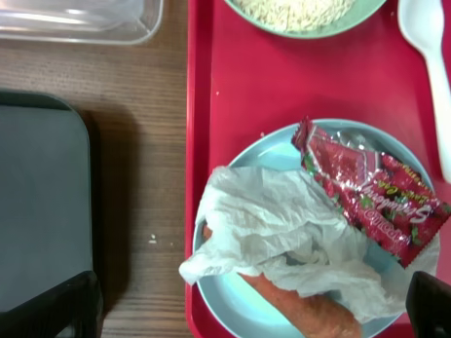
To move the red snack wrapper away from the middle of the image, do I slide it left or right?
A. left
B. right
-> B. right
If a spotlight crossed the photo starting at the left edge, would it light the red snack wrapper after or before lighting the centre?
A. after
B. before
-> A. after
